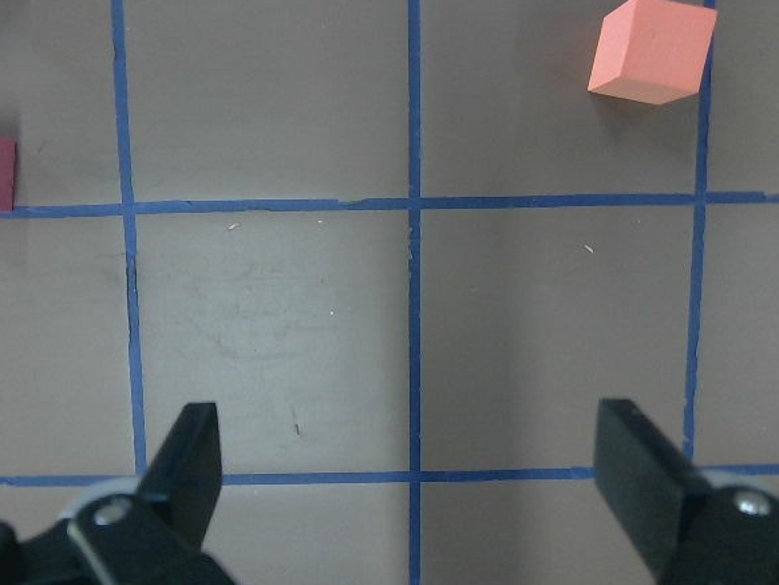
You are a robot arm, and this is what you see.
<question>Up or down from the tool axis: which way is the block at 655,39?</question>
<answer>up</answer>
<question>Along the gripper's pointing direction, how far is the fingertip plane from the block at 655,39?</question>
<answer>approximately 0.333 m</answer>
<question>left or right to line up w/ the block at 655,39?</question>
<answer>right</answer>
